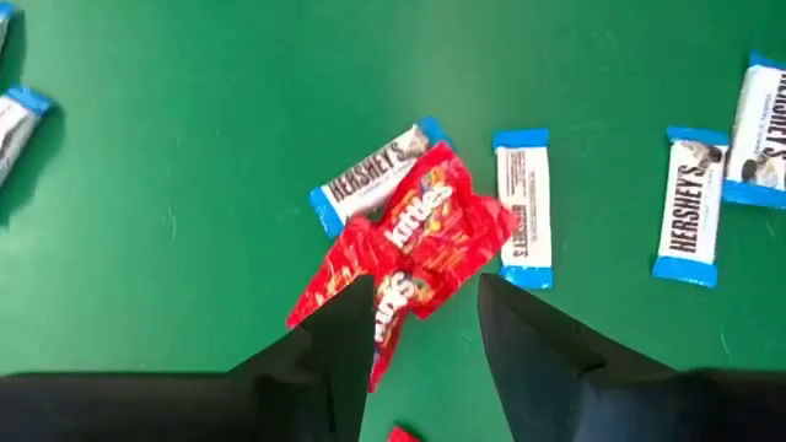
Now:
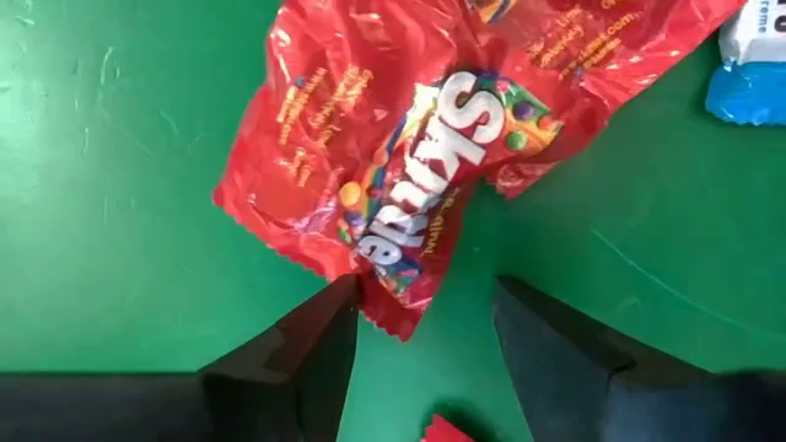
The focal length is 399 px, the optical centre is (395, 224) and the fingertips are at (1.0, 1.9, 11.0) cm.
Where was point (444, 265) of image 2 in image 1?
[394, 348]
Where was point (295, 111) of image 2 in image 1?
[335, 282]
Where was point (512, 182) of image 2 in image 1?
[421, 312]
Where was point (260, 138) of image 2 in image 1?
[316, 294]
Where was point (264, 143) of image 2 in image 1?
[318, 296]
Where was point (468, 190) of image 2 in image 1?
[402, 317]
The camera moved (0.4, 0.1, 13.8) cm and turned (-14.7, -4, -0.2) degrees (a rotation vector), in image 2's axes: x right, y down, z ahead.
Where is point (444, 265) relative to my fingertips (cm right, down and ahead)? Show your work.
In image 1: (394, 348)
Lens distortion: small, but there's too little parallax to triangulate reliably
Depth by eye ≈ 9.9 cm
Right of the camera = (x - centre x) · depth / focal length = (444 - 395) · 9.9 / 399 = 1.2 cm
Down from the camera = (y - centre y) · depth / focal length = (265 - 224) · 9.9 / 399 = 1.0 cm
From the fingertips = (right, down, depth) - fingertips = (1.2, 1.0, 9.9) - (1.0, 1.9, 11.0) = (0.2, -0.9, -1.1) cm
Is that point where the fingertips would close? maybe
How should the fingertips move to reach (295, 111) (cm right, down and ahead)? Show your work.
In image 1: (335, 282)
Lens distortion: small
With the camera's turn undone = (335, 282) rotated by (14.7, 4, 0.2) degrees = (364, 179)
Shift in x = 364 - 295 = 69 px
Pixels from centre = 364 - 395 = -31 px
Depth = (focal length · move right - pixels from centre · move ahead) / shift = (399 · 0.4 - (-31) · 13.8) / 69 = (159.6 - (-427.8)) / 69 = 587.4 / 69 = 8.5 cm
Right of the camera = (x - centre x) · depth / focal length = (295 - 395) · 8.5 / 399 = -2.1 cm
Down from the camera = (y - centre y) · depth / focal length = (111 - 224) · 8.5 / 399 = -2.4 cm
From the fingertips = (right, down, depth) - fingertips = (-2.1, -2.4, 8.5) - (1.0, 1.9, 11.0) = (-3.1, -4.3, -2.5) cm
Is that point where the fingertips would close? no
